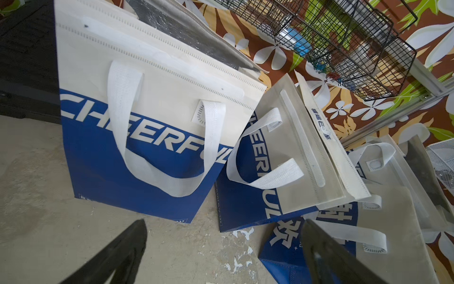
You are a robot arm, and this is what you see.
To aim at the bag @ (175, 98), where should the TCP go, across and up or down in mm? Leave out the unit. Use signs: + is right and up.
[-50, +50]
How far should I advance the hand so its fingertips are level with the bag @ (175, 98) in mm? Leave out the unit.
99
